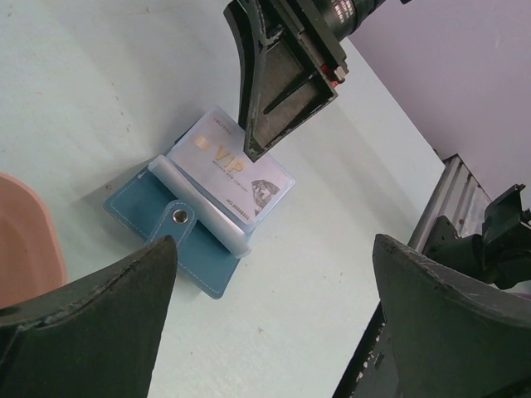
### how far is the salmon-pink oval plastic tray near (26, 265) off the gripper centerline, left or right?
[a] 149 mm to the right [b] 149 mm to the left
b

### Given the gripper's current pointing direction, how far ahead of the fingertips is the salmon-pink oval plastic tray near (26, 265)?
23 mm.

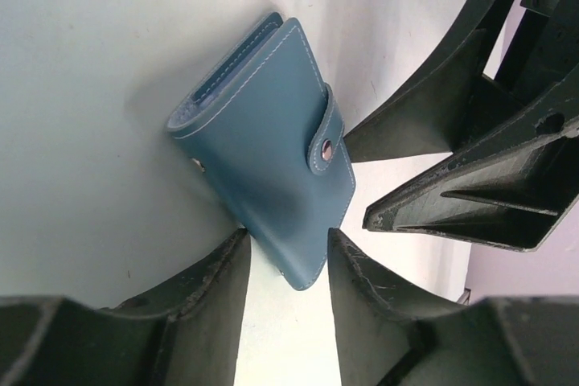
### how far is the metal snap stud near (326, 148) off the gripper centerline, left or right?
19 mm to the right.

### Given the gripper's current pointing direction, how far ahead of the fingertips is the card holder near (256, 124)?
17 mm.

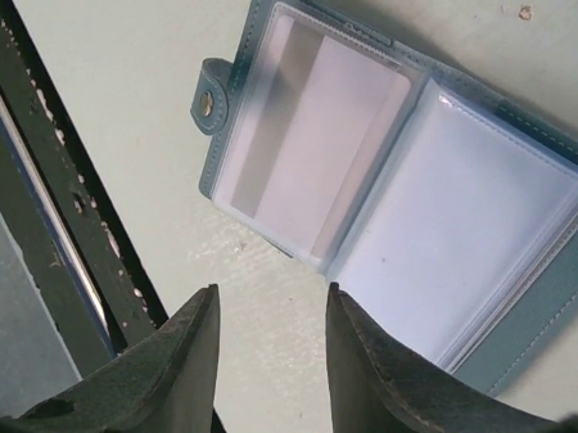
### how far is the card holder near (441, 203) off the gripper centerline, left or right?
[a] 59 mm to the left [b] 59 mm to the right
b

### Given the gripper's current pointing direction, how far ahead of the fingertips is the card holder near (441, 203)?
[a] 50 mm [b] 83 mm
a

